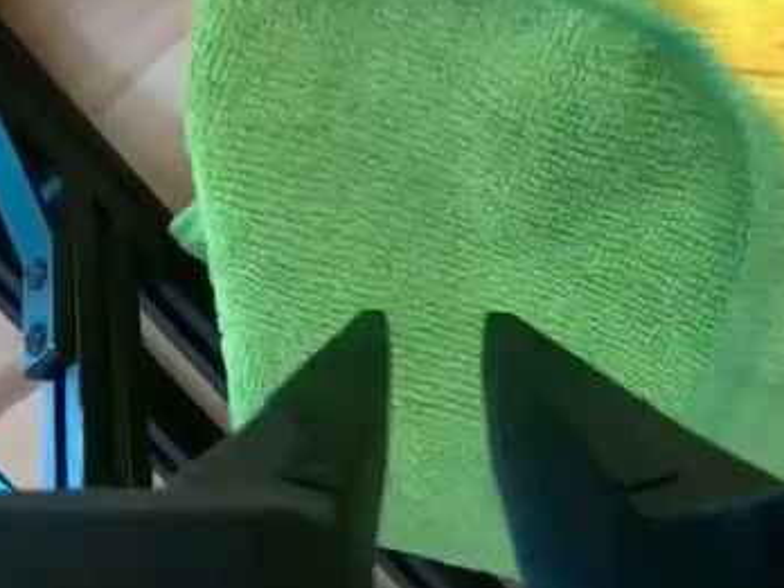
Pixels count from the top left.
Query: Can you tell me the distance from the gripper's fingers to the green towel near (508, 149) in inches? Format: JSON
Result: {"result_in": 1.5}
